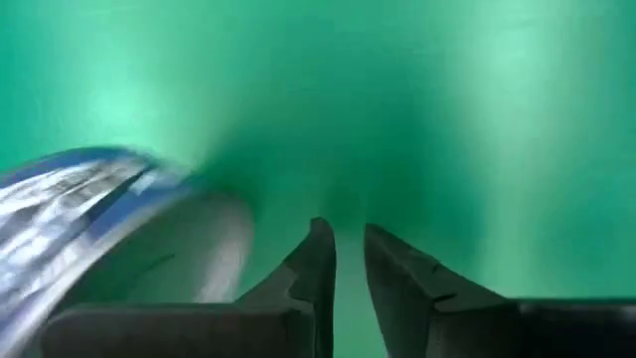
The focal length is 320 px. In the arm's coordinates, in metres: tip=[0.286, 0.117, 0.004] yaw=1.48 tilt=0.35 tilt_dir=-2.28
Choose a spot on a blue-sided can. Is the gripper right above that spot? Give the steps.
Blue-sided can: at (89, 219)
Going straight down, the gripper lands at: (356, 234)
Error right in the picture ≈ -0.053 m
Error up in the picture ≈ 0.014 m
Picture right, in the arm's axes = (cos(yaw), sin(yaw)) = (cos(1.48), sin(1.48)) = (0.091, 0.996)
Picture up, in the arm's axes = (-sin(yaw), cos(yaw)) = (-0.996, 0.091)
Move = error right × picture right + error up × picture up = -0.053 × (0.091, 0.996) + 0.014 × (-0.996, 0.091) = (-0.019, -0.052) m
Target = tip + move = (0.286, 0.117) + (-0.019, -0.052) = (0.267, 0.065) m
Length of the move = √((-0.019)² + (-0.052)²) = 0.055 m
Lined up (within 0.02 m)? 0.055 ≥ 0.02, so no
